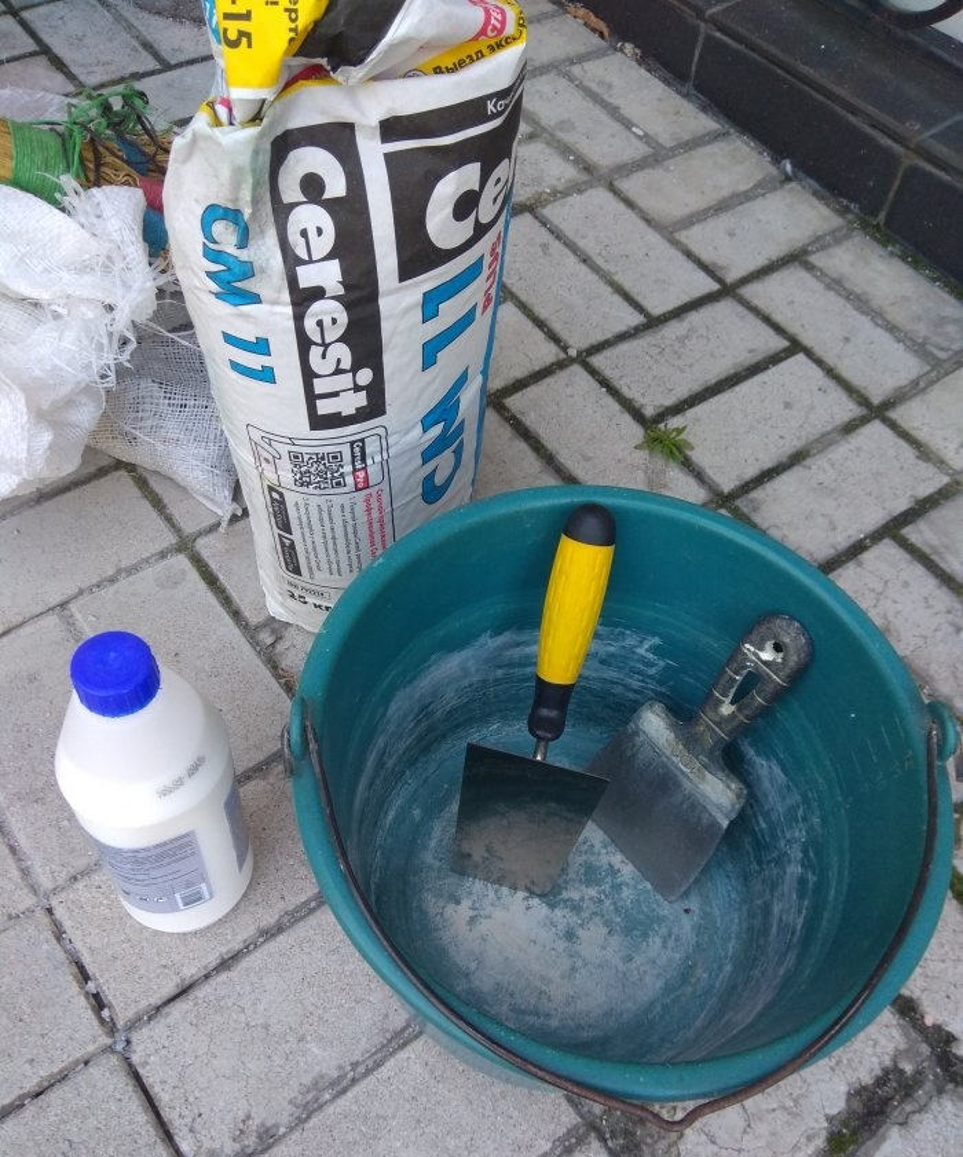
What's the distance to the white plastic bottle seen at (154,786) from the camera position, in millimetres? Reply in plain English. The camera is separated from the white plastic bottle seen at (154,786) by 850 mm.
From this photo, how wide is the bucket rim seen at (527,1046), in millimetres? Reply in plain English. Width-wise, the bucket rim seen at (527,1046) comes in at 324 mm.
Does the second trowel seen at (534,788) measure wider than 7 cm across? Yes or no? Yes.
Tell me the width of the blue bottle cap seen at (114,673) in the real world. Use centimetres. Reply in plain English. The physical width of the blue bottle cap seen at (114,673) comes out to 4.6 cm.
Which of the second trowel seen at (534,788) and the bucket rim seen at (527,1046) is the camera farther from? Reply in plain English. Depth comparison of the second trowel seen at (534,788) and the bucket rim seen at (527,1046): the farther is the second trowel.
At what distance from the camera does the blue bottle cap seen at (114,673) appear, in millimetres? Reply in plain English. Along the camera's viewing axis, the blue bottle cap seen at (114,673) is 786 mm out.
